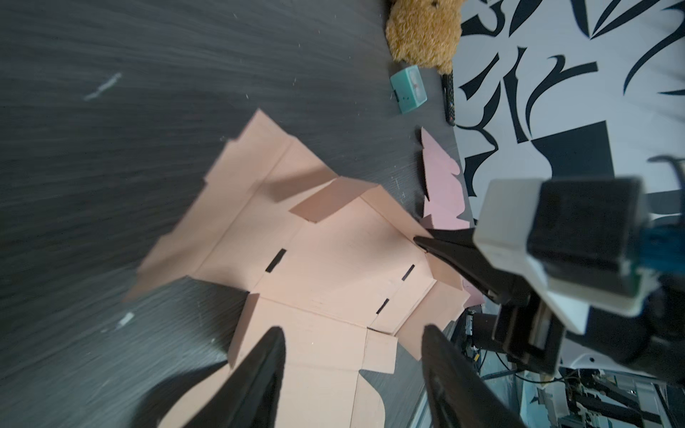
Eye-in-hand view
The box seen at (289, 232), as compared with the teal cube clock seen at (405, 81), is found further to the left in the image.
Vertical direction in the photo, the box seen at (289, 232) to the teal cube clock seen at (405, 81): up.
the teal cube clock seen at (405, 81) is the destination; in depth from the camera, the box seen at (289, 232) goes farther
